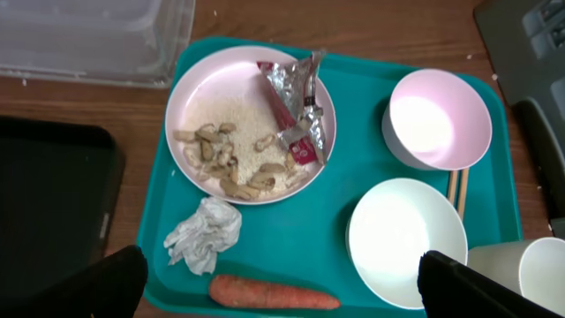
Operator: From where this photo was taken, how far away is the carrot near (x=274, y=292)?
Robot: 269 millimeters, roughly.
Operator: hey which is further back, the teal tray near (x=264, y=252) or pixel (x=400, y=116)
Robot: Pixel (x=400, y=116) is further.
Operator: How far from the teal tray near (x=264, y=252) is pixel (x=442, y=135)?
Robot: It's about 258 millimeters.
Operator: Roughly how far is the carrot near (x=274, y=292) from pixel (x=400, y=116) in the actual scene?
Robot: About 250 millimeters.
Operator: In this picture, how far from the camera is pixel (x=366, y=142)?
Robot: About 346 millimeters from the camera.
